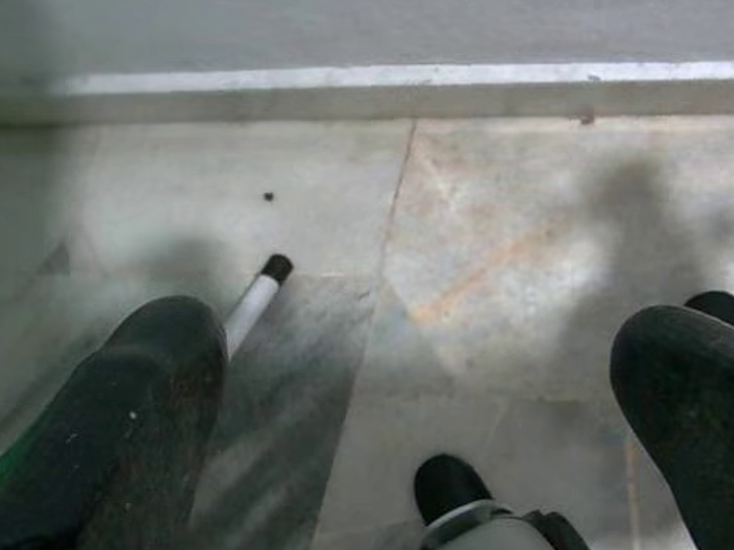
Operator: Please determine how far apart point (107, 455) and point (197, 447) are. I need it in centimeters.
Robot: Around 2.8 cm, point to point.
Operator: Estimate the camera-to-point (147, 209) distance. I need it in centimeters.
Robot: I'd say 71.8 cm.
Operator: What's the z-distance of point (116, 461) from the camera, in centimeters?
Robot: I'd estimate 6.3 cm.
